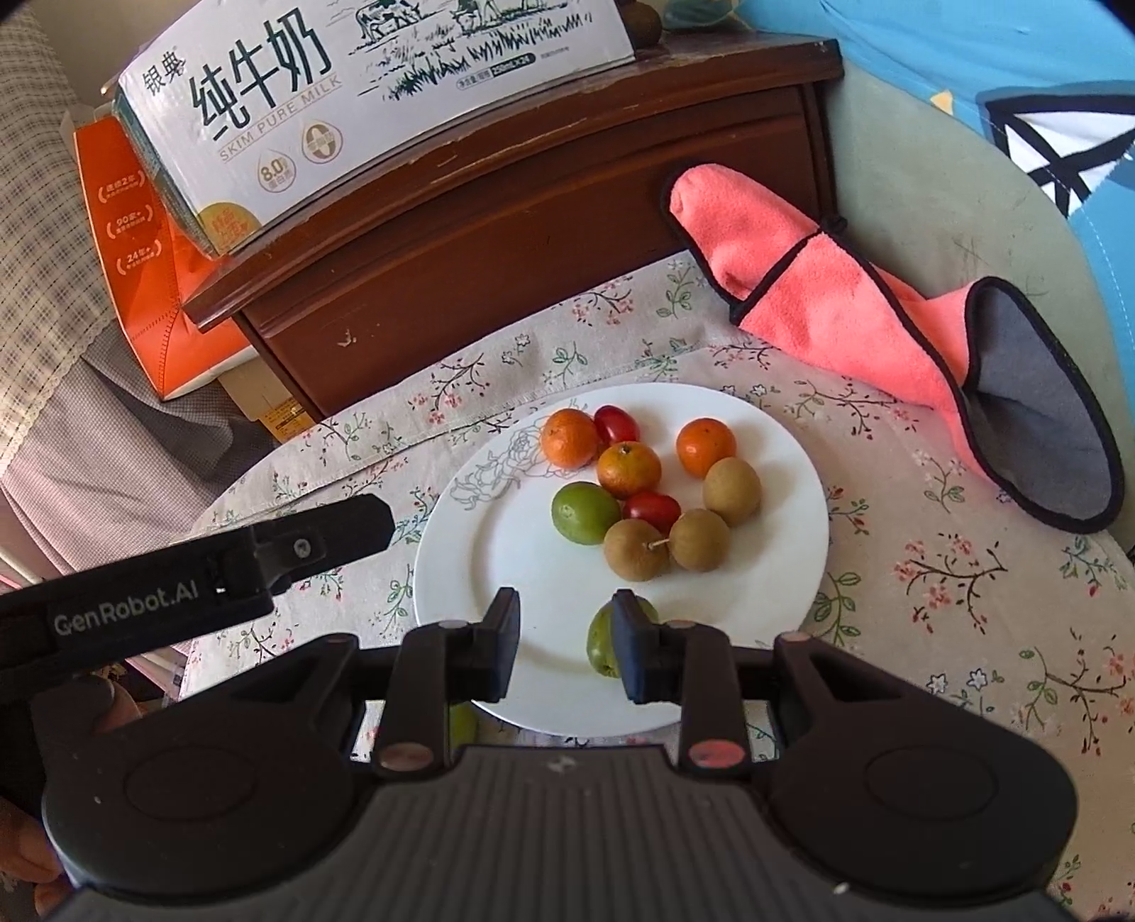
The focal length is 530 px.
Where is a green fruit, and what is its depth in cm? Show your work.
Pixel: (582, 511)
Opposite edges: (564, 537), (602, 488)
Size in the image = √((602 − 564)² + (537 − 488)²) = 62 px
Real size ≈ 2.8 cm
Depth = focal length × real size / size in the image = 530 × 2.8 / 62 = 23.9 cm
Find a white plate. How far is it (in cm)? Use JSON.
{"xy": [497, 568], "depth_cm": 26.4}
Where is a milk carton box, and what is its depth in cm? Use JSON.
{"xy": [320, 92], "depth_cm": 26.2}
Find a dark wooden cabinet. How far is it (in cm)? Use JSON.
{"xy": [531, 234], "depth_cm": 32.3}
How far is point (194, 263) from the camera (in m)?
0.387
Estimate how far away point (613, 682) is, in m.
0.199
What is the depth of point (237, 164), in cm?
28.1
